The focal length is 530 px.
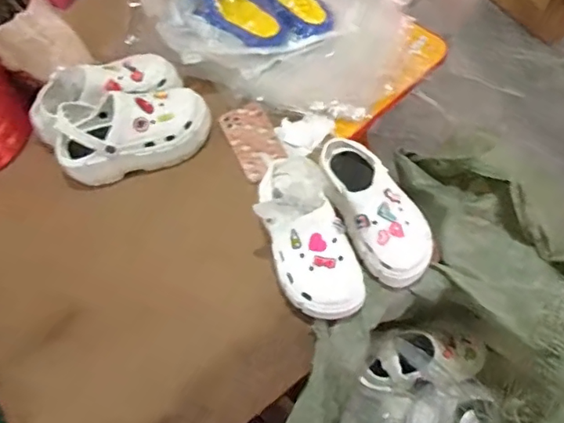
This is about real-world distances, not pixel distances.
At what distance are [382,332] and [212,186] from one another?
415 mm

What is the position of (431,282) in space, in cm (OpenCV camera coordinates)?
(22.7, 10.7, 77.1)

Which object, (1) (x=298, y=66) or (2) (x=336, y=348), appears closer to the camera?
(2) (x=336, y=348)

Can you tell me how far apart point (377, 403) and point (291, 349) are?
245 mm

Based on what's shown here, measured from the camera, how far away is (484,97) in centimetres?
162.1

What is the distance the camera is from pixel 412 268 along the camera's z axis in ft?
2.421

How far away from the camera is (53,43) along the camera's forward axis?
0.925 m

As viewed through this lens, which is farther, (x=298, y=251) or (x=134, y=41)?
(x=134, y=41)

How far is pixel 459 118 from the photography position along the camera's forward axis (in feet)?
5.297

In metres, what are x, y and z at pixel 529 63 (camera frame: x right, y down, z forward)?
(0.834, -0.498, 1.674)

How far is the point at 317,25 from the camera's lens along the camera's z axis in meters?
0.978

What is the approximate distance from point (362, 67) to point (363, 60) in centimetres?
1.3

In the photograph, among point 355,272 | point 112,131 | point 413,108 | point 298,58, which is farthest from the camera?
point 413,108

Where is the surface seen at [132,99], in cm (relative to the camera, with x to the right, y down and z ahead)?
(-22.8, -17.6, 87.8)

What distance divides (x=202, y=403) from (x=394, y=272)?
1.060ft

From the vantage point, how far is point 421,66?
984 millimetres

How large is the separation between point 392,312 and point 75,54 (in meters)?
0.690

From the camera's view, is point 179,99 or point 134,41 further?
point 134,41

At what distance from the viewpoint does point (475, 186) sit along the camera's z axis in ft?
3.514

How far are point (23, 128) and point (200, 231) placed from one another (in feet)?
1.121

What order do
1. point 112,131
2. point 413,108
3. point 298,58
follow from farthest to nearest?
point 413,108, point 298,58, point 112,131

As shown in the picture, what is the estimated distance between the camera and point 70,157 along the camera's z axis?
0.912m

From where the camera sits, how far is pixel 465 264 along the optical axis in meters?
0.946
